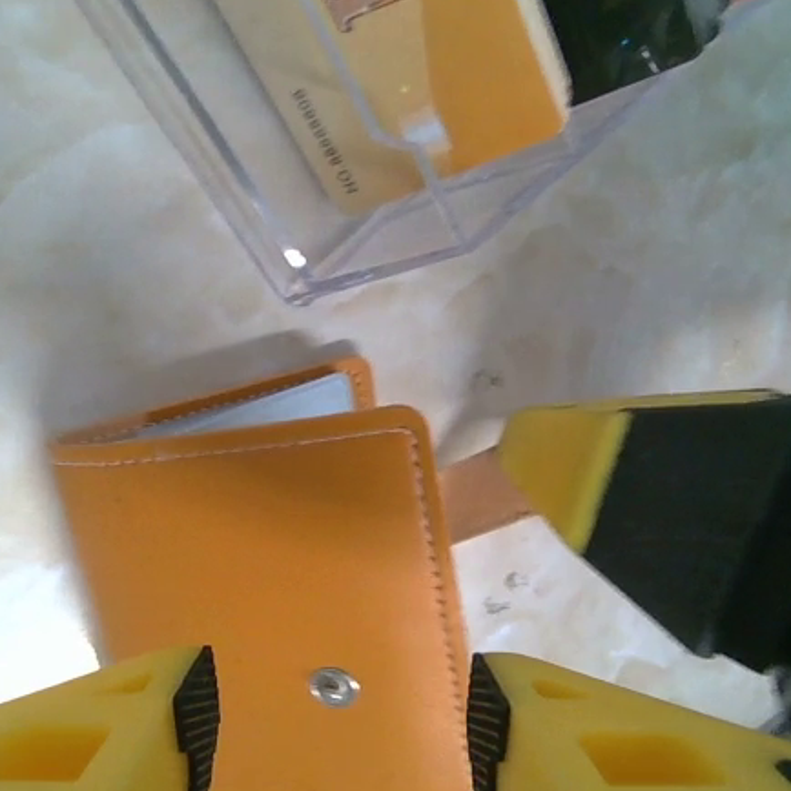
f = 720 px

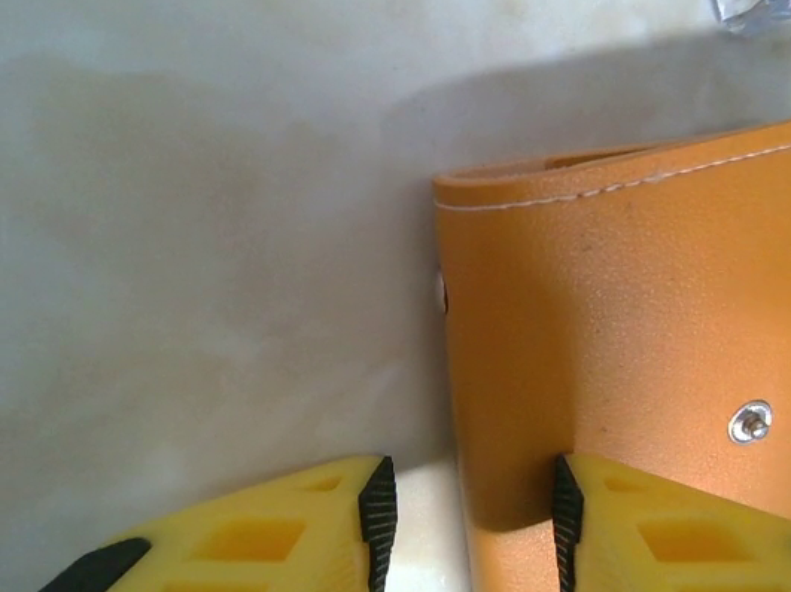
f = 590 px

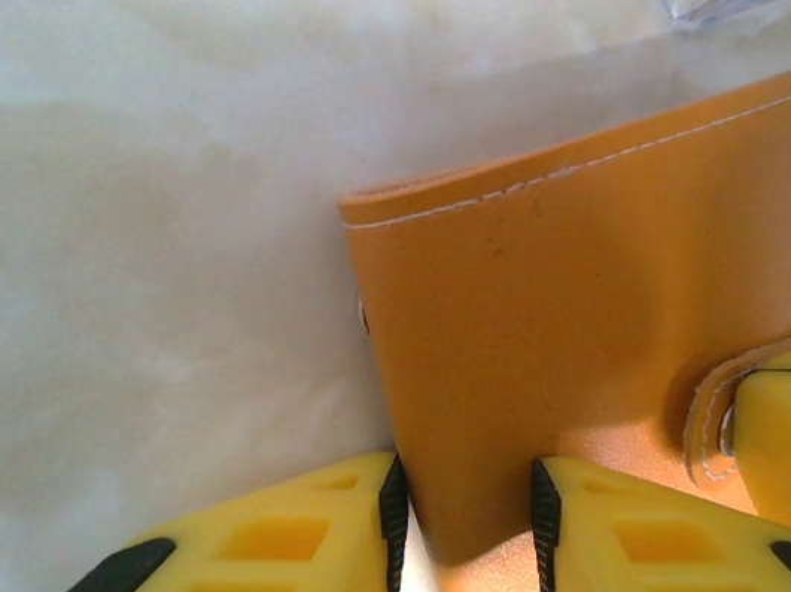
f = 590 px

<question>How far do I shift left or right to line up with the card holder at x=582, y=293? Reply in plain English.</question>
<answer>Laterally, the card holder at x=582, y=293 lies away from the gripper tips by 15 millimeters to the right.</answer>
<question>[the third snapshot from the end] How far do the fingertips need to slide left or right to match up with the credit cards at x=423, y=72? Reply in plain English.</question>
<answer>The lateral offset of the credit cards at x=423, y=72 from the gripper fingertips is 15 millimeters to the right.</answer>
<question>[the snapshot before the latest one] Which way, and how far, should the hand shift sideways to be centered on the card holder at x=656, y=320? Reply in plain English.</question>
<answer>The TCP must translate sideways to align with the card holder at x=656, y=320, by 27 millimeters to the right.</answer>
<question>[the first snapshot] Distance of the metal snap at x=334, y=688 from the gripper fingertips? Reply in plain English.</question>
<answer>The distance separating the metal snap at x=334, y=688 from the fingertips is 38 millimeters.</answer>
